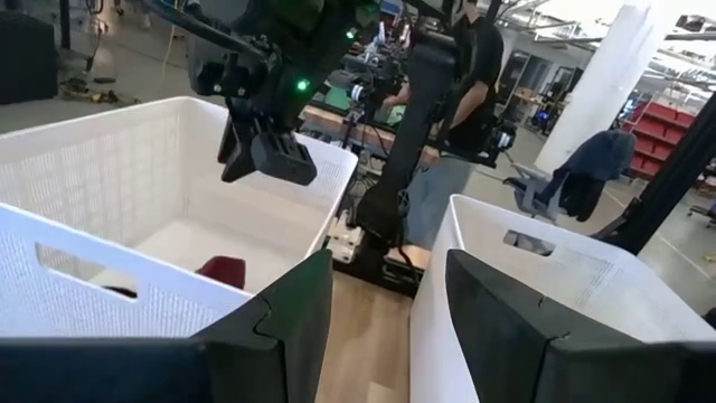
Could you estimate how far the surface at 314,264 is from the camera? No need to be exact.
Answer: 4in.
Of the surface at 220,81 and the surface at 457,161, which one is farther from the camera?
Answer: The surface at 457,161.
Who's farther from the camera here, the surface at 93,99 or the surface at 452,55?
Answer: The surface at 93,99.
